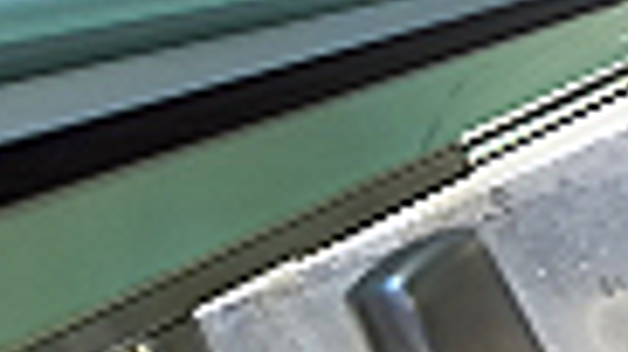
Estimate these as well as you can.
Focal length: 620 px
The range from the camera to the spot at pixel (569, 314) is 51 in.
Measured from the camera, the spot at pixel (10, 327) is 7 in away.
The range from the camera to the spot at pixel (31, 286) is 6 in.
From the viewpoint of this photo, the spot at pixel (458, 93) is 8 in away.
Comparing the spot at pixel (58, 155) and the spot at pixel (527, 265), the smaller distance from the camera belongs to the spot at pixel (58, 155).
The distance of the spot at pixel (458, 93) from the spot at pixel (465, 286) is about 3 in.
The 3D distance between the spot at pixel (569, 314) and the spot at pixel (527, 265) comes to 5 in.
